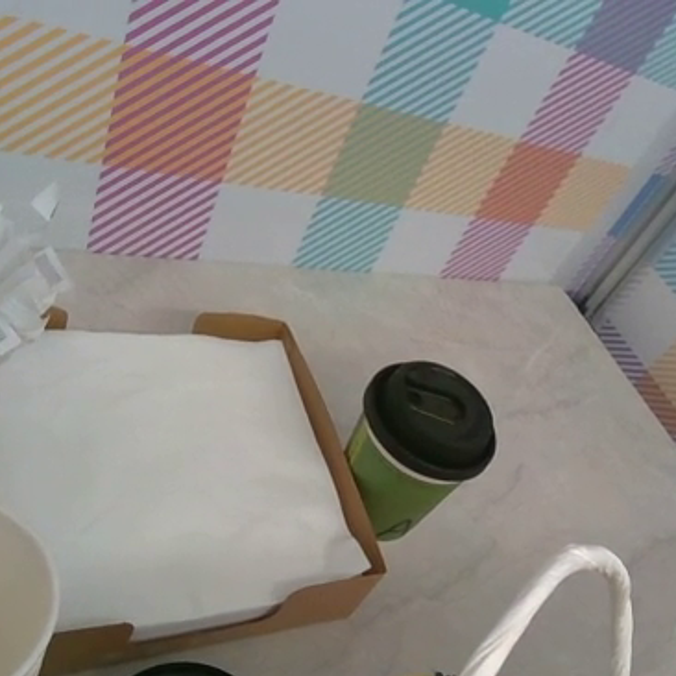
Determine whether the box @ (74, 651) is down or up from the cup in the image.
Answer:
down
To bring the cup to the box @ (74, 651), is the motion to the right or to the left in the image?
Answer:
left
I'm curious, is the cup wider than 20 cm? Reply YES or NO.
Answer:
NO.
